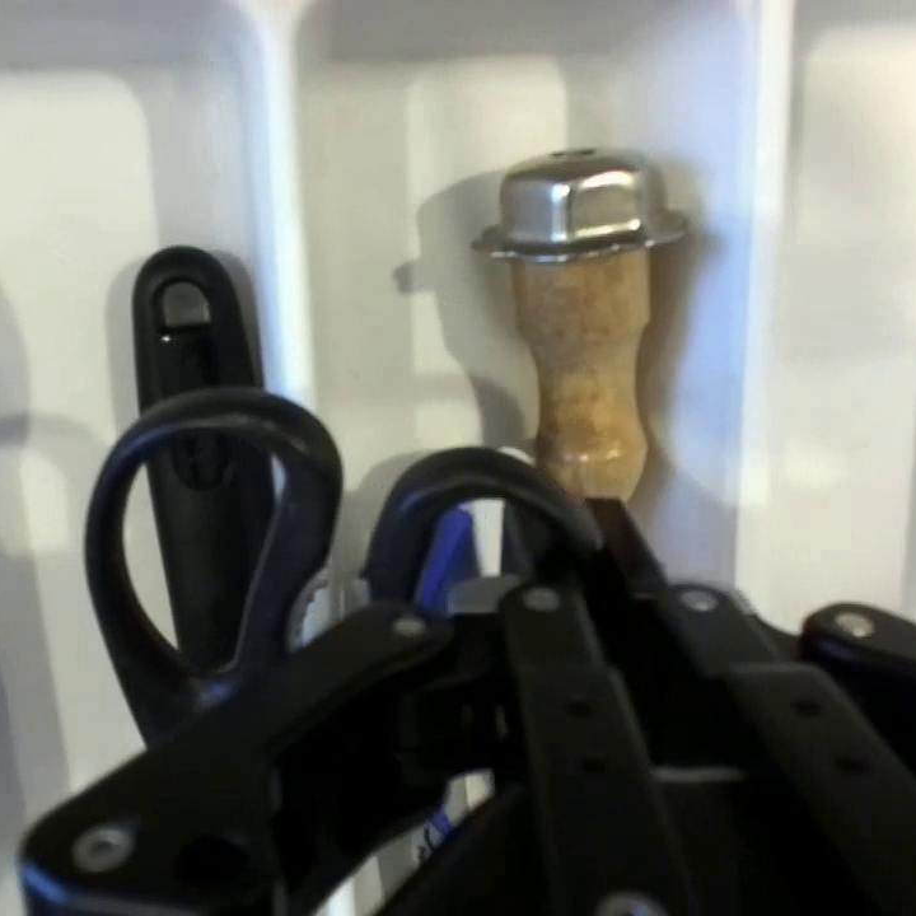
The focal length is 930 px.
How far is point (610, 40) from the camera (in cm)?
21.2
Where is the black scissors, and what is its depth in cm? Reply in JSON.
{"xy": [244, 415], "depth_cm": 15.1}
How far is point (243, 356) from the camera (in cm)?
19.6
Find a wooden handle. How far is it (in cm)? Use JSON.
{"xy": [583, 297], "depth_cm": 19.4}
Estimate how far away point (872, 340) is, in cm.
24.3
